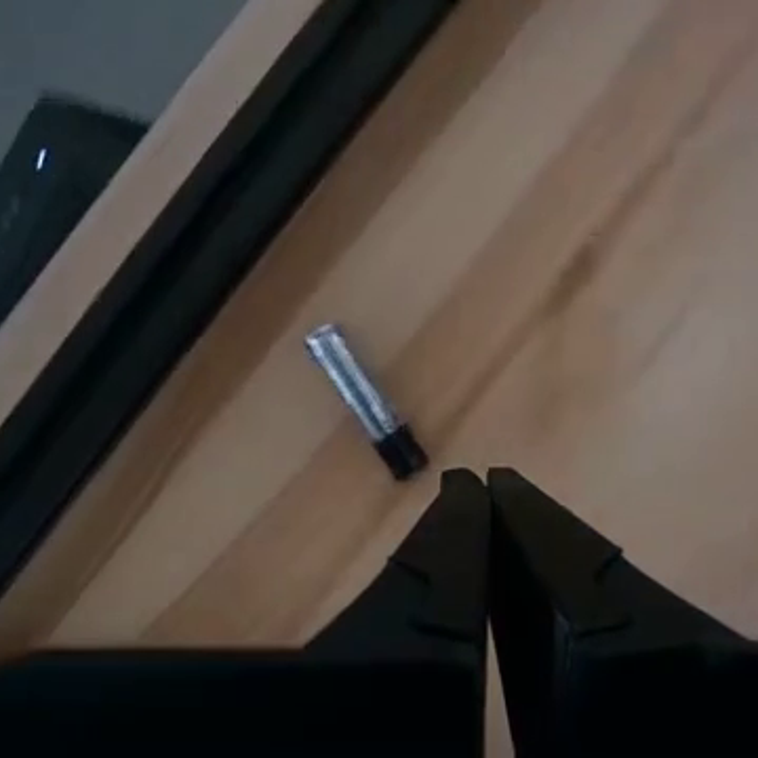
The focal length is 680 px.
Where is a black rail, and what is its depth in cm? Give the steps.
Position in the image: (154, 358)
Opposite edges: (104, 296), (181, 355)
Size in the image = √((181 − 104)² + (355 − 296)²) = 97 px
Actual size ≈ 2.2 cm
Distance = focal length × actual size / size in the image = 680 × 2.2 / 97 = 15.4 cm
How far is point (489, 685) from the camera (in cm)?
17.7
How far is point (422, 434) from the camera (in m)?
0.17
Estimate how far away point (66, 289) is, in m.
0.17
